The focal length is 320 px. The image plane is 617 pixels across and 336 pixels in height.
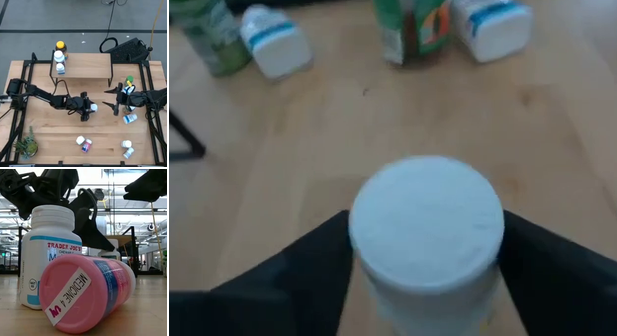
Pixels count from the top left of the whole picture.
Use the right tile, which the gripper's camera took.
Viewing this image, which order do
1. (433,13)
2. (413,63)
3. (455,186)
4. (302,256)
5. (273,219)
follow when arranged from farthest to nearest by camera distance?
(413,63)
(433,13)
(273,219)
(455,186)
(302,256)

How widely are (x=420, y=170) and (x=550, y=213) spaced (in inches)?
4.78

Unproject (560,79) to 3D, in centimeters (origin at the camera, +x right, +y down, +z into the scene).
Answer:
(13.5, -7.1, 25.5)

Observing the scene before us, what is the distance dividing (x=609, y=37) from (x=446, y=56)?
5.66 inches

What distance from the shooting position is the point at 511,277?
0.092m

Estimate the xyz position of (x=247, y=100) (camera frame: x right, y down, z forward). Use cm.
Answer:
(-13.6, -6.4, 30.0)

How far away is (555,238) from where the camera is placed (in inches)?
3.19

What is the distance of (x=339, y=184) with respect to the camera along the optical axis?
22.1 centimetres

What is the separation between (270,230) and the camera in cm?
20.6

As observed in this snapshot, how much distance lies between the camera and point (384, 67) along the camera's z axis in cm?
30.1

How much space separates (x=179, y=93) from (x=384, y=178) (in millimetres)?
322

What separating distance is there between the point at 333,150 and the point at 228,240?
3.66 inches

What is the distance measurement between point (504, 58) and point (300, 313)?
280mm

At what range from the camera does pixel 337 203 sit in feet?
0.693

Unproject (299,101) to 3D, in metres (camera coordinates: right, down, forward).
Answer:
(-0.084, -0.060, 0.288)

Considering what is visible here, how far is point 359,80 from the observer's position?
29.3 cm

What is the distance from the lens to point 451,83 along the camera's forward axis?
27.2cm

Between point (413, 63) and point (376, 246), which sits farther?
point (413, 63)

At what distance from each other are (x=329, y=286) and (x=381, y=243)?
0.017 meters

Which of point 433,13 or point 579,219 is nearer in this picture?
point 579,219

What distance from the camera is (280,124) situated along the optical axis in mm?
271

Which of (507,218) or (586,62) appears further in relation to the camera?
(586,62)

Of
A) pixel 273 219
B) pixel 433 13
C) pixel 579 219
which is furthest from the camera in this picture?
pixel 433 13
